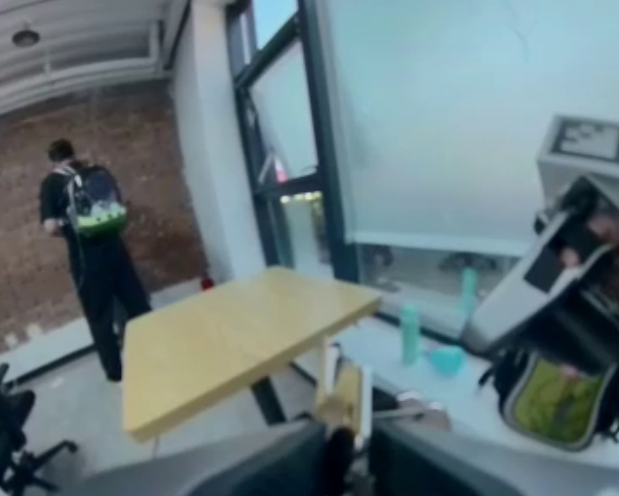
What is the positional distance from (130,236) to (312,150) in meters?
2.272

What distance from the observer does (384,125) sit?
104.7 cm

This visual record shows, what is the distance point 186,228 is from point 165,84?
1.669 m

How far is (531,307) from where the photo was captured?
11.6 cm

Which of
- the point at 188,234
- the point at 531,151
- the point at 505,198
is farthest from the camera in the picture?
the point at 188,234

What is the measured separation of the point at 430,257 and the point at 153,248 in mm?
2836

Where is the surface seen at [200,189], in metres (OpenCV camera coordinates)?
(-1.011, -0.551, 2.405)

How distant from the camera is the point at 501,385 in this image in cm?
54.3

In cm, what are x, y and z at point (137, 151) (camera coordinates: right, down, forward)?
(-185.1, -107.6, 261.8)

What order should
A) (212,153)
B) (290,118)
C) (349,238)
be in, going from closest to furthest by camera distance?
(349,238)
(290,118)
(212,153)

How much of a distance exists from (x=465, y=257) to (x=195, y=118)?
2180 millimetres

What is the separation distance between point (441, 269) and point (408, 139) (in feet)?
1.847

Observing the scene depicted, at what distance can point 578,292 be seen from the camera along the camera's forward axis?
0.117 metres

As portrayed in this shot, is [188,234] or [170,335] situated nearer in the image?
[170,335]

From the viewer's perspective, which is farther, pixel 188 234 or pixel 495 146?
pixel 188 234

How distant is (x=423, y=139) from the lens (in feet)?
2.969

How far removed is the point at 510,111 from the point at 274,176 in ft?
5.301

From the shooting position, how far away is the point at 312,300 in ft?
2.253

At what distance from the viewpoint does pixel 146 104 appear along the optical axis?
2.597m

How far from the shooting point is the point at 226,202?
197.2 cm

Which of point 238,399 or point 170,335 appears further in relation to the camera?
point 238,399

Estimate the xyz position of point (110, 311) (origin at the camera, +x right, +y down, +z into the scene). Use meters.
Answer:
(-1.416, 0.391, 1.614)

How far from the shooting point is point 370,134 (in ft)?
3.674
